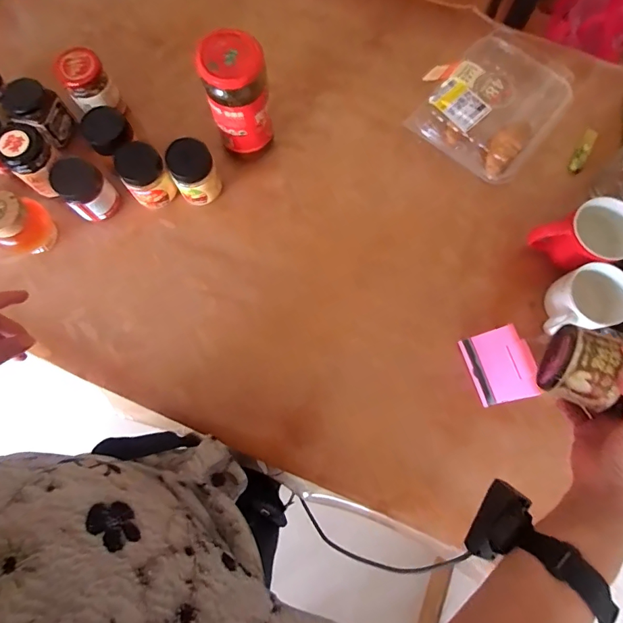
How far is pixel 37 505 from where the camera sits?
241 mm

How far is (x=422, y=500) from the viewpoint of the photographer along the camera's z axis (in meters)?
0.577

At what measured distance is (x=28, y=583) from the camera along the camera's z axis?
20.1 centimetres

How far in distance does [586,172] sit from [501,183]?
0.145 m

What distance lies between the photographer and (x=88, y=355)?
1.981 feet

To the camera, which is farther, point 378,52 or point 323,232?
point 378,52

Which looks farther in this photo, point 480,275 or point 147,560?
point 480,275

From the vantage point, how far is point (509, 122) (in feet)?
2.319

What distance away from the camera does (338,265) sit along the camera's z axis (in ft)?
2.036

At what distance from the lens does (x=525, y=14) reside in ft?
3.294

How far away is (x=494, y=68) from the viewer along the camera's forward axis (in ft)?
2.232

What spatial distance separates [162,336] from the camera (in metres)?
0.603

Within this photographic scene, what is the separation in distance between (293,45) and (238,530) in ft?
2.509

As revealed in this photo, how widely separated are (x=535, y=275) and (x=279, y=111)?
49.0cm

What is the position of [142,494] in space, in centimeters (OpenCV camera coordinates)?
(-11.1, 12.1, 27.1)

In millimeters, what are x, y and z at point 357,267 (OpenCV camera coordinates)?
(69, -66, 623)

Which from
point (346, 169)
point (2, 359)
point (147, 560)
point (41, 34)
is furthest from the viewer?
point (41, 34)

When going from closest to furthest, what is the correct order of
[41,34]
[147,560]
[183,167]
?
[147,560] < [183,167] < [41,34]

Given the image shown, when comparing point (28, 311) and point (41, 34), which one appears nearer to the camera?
point (28, 311)

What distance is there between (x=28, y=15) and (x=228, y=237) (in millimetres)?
579

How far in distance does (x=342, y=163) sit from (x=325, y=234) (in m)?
0.127

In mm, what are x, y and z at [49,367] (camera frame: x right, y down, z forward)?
(-380, 82, 596)

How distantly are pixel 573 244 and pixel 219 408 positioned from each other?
555mm
